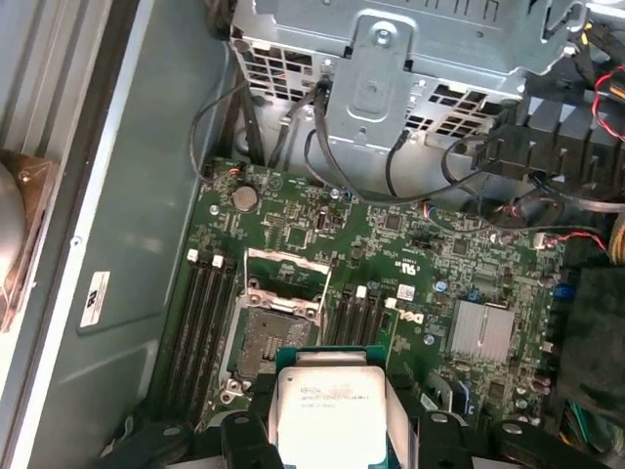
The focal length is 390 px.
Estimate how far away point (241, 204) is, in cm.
31.7
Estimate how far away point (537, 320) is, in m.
0.312
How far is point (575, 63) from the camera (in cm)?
23.1
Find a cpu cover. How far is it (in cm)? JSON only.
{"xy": [289, 258], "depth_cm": 31.7}
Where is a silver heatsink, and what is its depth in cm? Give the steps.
Location: (481, 329)
Edges: (452, 326), (510, 338)
Apparent size = √((510 − 452)² + (338 − 326)²) = 59 px
Actual size ≈ 4.7 cm
Distance = focal length × actual size / apparent size = 390 × 4.7 / 59 = 31.1 cm
